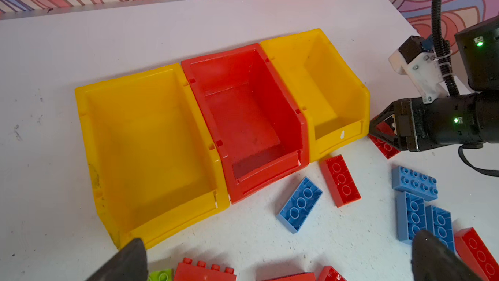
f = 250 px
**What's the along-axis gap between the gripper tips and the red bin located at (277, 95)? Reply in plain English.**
The forward offset of the red bin located at (277, 95) from the gripper's fingertips along the gripper's pointing direction is 10.4 inches.

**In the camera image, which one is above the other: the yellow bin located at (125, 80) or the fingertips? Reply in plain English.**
The yellow bin located at (125, 80) appears above the fingertips in the camera image.

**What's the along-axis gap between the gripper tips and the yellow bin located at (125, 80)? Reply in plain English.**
The forward offset of the yellow bin located at (125, 80) from the gripper's fingertips along the gripper's pointing direction is 8.9 inches.

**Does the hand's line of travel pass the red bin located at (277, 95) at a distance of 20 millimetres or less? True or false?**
false

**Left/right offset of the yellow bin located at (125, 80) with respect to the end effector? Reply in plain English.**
The arm's lateral step to align the jaws with the yellow bin located at (125, 80) is 6.6 inches to the left.

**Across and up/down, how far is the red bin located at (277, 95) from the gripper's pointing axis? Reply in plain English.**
The in-plane displacement from the gripper axis to the red bin located at (277, 95) amounts to 0.8 inches to the right and 1.9 inches down.

